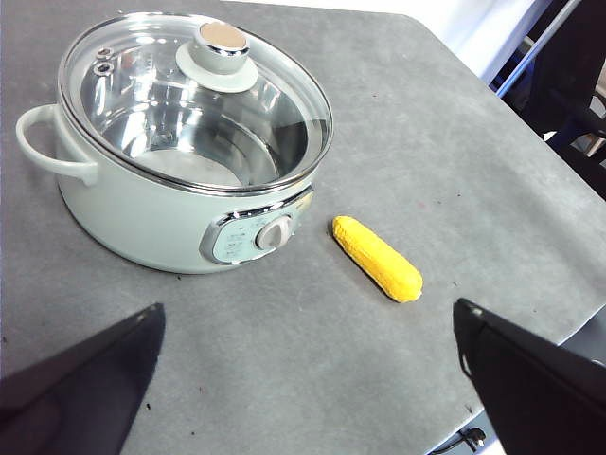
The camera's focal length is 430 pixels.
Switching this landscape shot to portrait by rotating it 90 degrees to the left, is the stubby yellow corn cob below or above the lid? above
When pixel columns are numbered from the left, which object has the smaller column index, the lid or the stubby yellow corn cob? the lid
